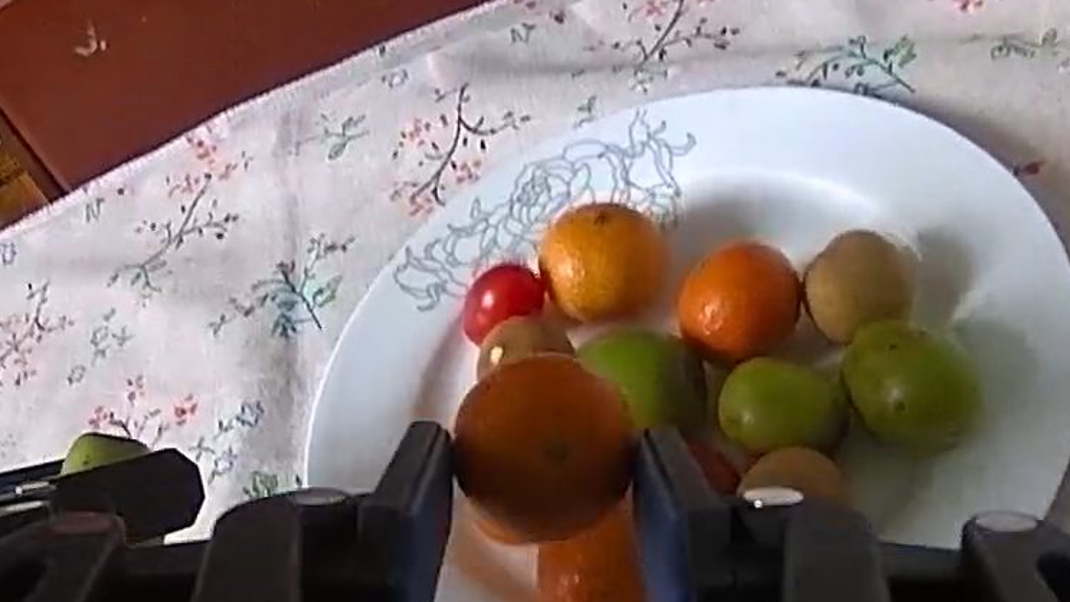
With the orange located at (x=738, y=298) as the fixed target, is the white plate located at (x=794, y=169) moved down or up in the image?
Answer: Down
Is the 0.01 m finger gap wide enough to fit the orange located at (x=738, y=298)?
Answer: No
